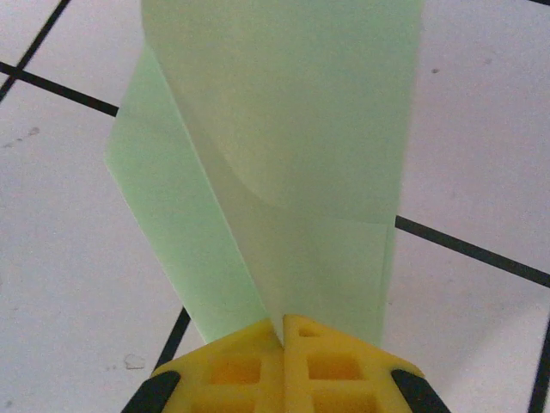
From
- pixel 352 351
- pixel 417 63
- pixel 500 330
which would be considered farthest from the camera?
pixel 417 63

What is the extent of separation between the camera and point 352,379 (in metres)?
0.07

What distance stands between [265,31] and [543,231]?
0.373 feet

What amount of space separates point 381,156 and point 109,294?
97 mm

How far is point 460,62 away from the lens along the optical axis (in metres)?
0.12

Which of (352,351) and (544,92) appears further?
(544,92)

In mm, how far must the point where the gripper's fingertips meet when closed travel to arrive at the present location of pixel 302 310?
10

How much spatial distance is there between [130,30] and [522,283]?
0.16 meters

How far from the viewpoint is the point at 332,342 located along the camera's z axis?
7.3 cm

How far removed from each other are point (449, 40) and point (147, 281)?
13.4 cm

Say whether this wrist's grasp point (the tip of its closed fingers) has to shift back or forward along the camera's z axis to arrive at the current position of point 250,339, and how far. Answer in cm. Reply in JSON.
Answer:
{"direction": "back", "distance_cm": 1.7}

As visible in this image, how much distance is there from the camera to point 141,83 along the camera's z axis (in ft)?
0.40

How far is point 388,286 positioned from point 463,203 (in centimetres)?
3.6

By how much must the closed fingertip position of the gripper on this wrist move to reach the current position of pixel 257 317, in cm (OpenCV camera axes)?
(-0.7, -0.4, 0.5)

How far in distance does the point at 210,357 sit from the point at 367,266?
0.05 metres

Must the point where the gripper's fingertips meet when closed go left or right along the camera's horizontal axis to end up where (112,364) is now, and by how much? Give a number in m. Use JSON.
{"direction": "left", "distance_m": 0.050}

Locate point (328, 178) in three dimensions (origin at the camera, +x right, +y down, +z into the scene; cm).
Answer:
(1.7, -1.0, 10.8)

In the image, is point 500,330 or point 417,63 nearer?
point 500,330

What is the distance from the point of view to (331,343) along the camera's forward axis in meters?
0.07

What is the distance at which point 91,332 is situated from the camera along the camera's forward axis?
0.336ft

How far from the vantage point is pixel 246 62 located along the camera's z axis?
120 mm

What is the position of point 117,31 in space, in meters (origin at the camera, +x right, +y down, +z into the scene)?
(-0.061, -0.069, 0.130)

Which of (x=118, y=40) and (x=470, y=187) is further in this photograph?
(x=118, y=40)

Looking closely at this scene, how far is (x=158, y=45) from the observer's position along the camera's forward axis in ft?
0.41

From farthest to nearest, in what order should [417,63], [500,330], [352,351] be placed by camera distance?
1. [417,63]
2. [500,330]
3. [352,351]

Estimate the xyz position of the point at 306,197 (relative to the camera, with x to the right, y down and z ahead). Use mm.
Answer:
(10, -4, 106)

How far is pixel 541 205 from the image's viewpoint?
105mm
